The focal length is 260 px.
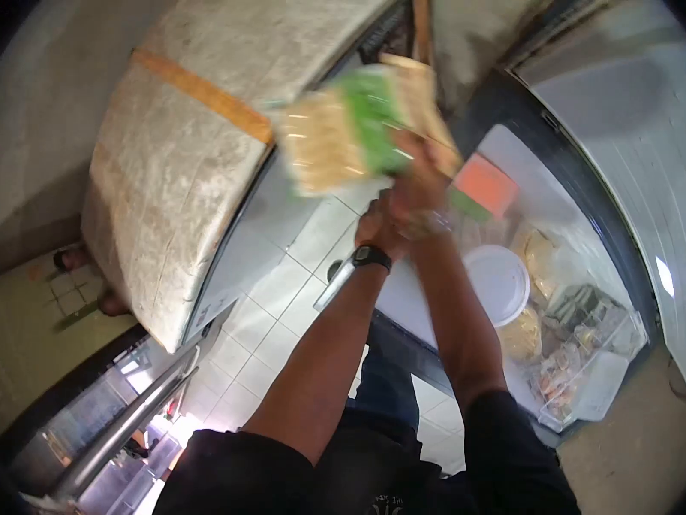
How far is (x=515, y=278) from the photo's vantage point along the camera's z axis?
64.9 cm

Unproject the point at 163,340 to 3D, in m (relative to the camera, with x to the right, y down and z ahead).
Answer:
(-0.525, 0.239, 0.613)

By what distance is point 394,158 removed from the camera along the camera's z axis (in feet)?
0.95

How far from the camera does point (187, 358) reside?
4.239 feet

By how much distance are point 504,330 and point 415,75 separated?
881 millimetres

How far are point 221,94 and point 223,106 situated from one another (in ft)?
0.08

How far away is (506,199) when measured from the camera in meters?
0.67

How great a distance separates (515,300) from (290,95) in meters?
0.74

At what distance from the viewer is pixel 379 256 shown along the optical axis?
443mm

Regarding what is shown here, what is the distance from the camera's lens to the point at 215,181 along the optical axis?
0.43 meters

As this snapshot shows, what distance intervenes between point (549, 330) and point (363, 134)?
3.580 ft

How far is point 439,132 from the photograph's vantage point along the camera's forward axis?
0.27m

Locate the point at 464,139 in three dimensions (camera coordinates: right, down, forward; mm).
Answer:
(230, -225, 429)

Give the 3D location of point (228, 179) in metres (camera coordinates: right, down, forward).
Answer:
(-0.205, -0.139, 0.425)

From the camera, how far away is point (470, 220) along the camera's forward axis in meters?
0.85

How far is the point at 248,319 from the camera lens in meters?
1.51
